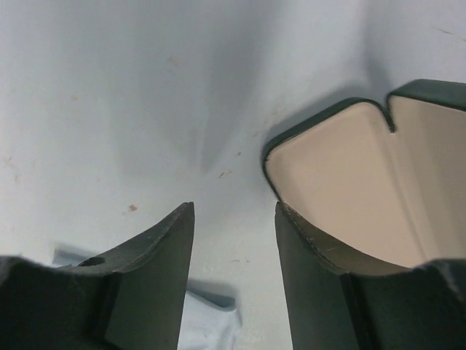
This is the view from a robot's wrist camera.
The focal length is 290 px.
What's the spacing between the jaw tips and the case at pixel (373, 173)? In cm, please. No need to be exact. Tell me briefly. The straight-line distance between the gripper tips and the case at pixel (373, 173) is 9 centimeters.
